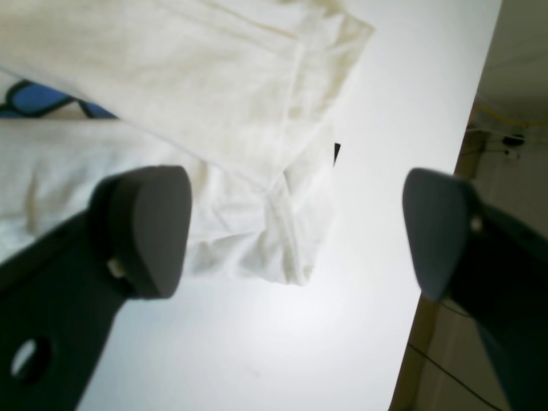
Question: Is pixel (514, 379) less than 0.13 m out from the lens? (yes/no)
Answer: yes

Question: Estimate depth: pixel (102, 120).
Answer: 0.188 m

